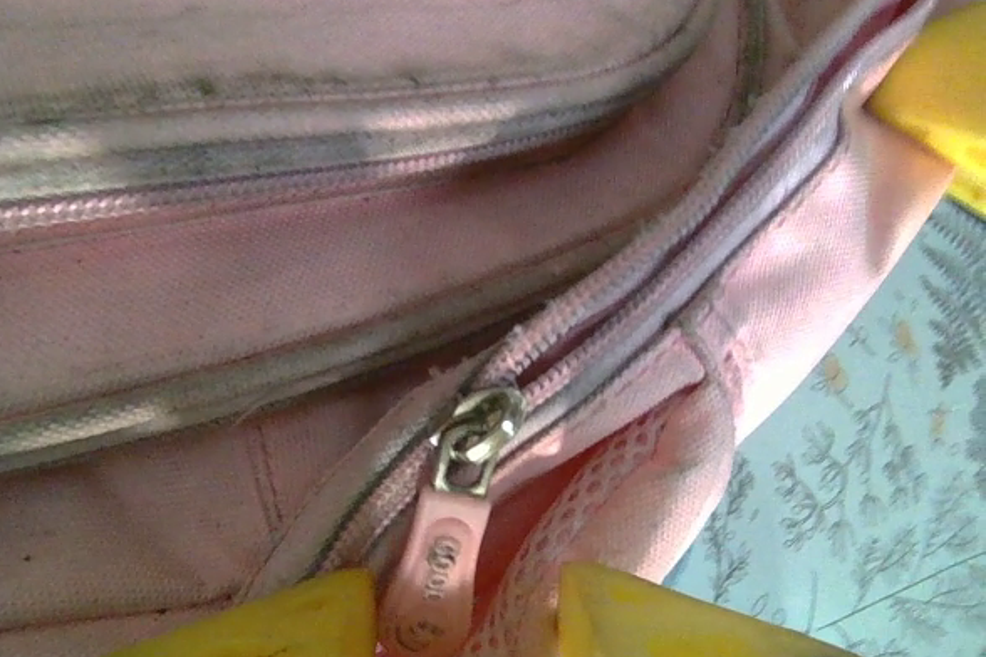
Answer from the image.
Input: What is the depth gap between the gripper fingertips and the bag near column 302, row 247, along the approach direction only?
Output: approximately 40 millimetres
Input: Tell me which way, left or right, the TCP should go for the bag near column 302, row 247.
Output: left
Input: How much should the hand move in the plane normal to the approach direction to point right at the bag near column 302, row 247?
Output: left 28 millimetres / up 40 millimetres
